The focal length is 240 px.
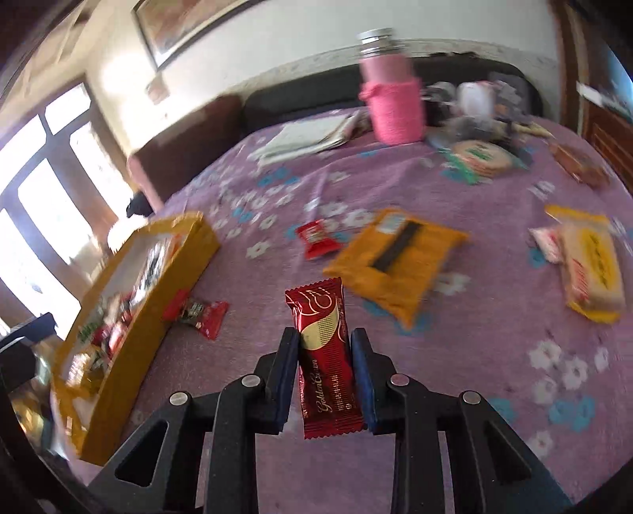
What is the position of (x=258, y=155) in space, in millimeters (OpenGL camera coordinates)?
(-127, 232, -436)

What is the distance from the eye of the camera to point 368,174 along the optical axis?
27.3 centimetres

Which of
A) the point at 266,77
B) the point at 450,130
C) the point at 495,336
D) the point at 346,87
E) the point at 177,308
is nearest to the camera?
the point at 495,336

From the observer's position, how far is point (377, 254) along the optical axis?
0.567 ft

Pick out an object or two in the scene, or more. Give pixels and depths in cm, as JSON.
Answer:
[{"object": "red Golden Crown snack bar", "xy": [326, 360], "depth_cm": 10.3}, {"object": "purple flowered bench", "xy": [495, 356], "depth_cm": 11.7}, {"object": "small red wrapper", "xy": [198, 312], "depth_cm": 20.2}]

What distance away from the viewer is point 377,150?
307mm

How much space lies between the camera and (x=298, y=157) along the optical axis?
0.352 meters

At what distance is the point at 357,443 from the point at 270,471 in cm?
5.8

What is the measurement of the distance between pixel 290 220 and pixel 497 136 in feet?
1.064

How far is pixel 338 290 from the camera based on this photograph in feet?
0.406

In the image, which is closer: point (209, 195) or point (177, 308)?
point (177, 308)

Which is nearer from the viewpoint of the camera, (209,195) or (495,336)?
(495,336)

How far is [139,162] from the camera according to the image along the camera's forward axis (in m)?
0.917

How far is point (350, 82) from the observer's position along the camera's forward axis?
105.1cm

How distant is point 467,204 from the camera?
201 mm

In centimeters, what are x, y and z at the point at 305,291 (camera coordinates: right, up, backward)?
(-0.9, -1.0, -12.4)

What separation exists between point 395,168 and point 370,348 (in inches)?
9.45

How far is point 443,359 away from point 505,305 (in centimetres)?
6.1
